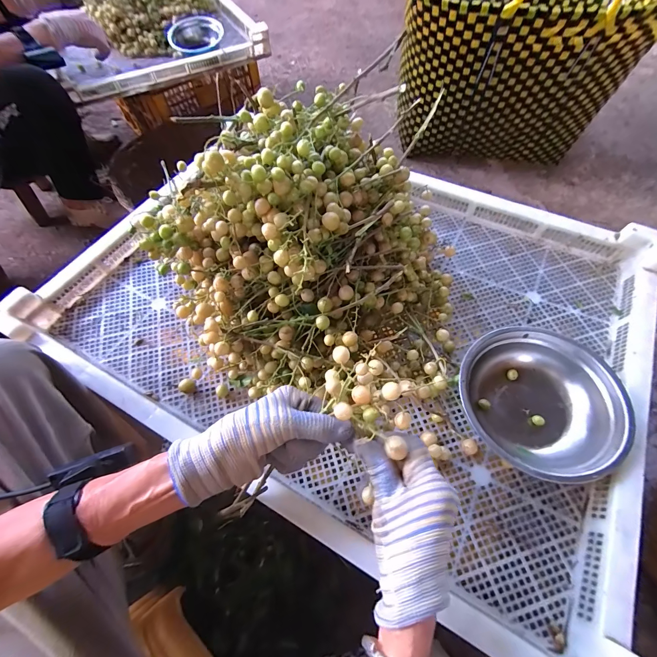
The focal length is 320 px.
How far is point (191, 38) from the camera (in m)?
0.970
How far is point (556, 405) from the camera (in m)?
0.369
